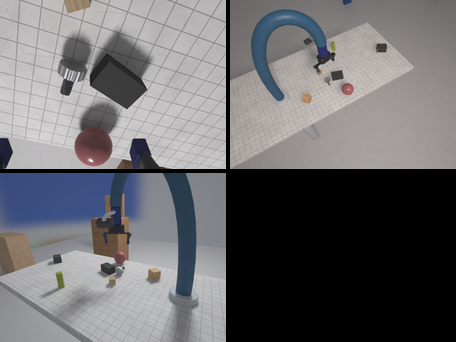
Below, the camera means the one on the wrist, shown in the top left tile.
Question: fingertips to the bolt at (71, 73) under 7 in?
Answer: Yep.

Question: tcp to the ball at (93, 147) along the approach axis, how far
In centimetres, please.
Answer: About 9.2 cm, forward only.

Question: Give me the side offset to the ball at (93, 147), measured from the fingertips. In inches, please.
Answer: Approximately 0.8 in to the right.

